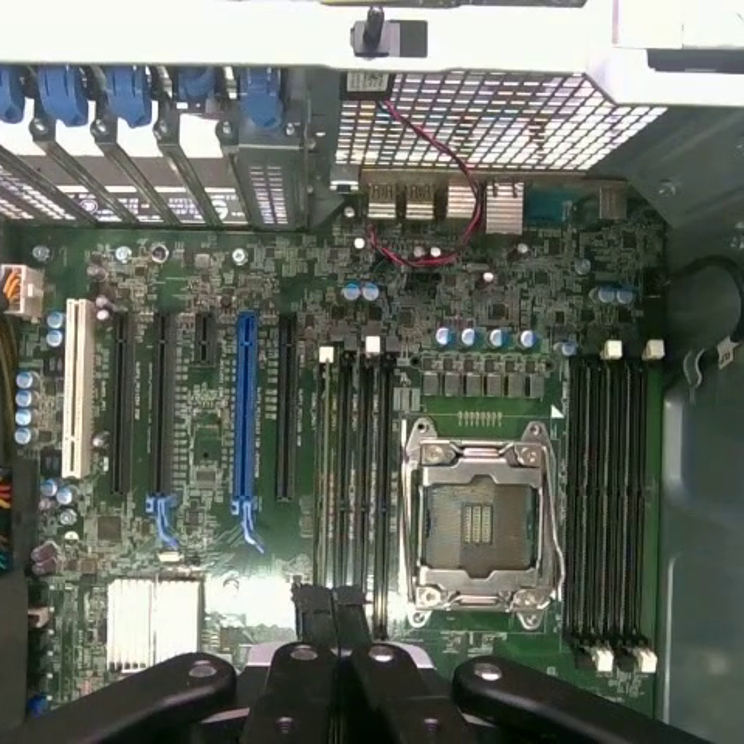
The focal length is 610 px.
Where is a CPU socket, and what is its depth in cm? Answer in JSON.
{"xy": [478, 515], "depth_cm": 29.9}
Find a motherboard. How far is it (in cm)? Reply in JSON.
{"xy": [261, 414], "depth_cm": 30.3}
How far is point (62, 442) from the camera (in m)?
0.30
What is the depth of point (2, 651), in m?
0.26
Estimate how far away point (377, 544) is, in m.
0.30
